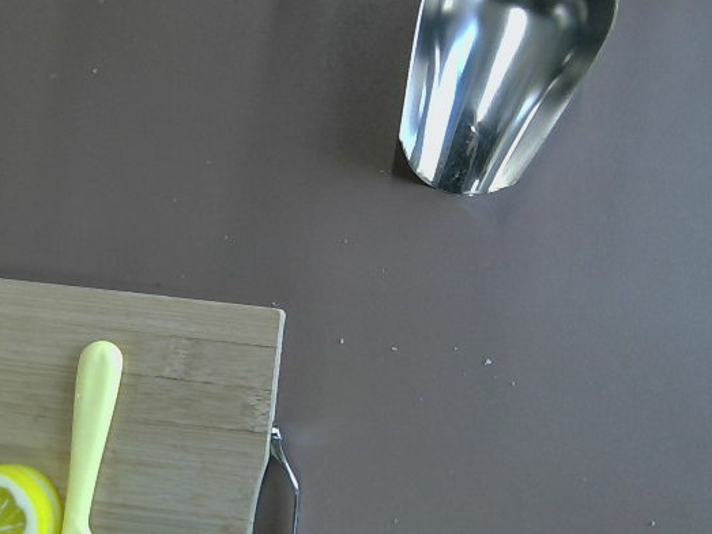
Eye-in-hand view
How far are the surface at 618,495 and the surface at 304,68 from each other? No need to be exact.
Around 292 millimetres.
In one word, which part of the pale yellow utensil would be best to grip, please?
Handle
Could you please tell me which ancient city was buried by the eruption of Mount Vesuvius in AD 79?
Pompeii was buried by that eruption.
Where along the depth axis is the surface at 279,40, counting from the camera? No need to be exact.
Around 358 millimetres.
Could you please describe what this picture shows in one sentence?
A shiny metal scoop rests on a dark surface with scattered crumbs, near a wooden board that has a pale yellow handle and a yellow lemon-like item on it.
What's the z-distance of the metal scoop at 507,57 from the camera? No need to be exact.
Around 338 millimetres.
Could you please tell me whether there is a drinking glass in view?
No, there is no drinking glass in view.
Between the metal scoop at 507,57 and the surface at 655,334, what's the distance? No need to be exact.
Around 171 millimetres.
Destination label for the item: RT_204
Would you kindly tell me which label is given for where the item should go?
The item should go to RT_204.
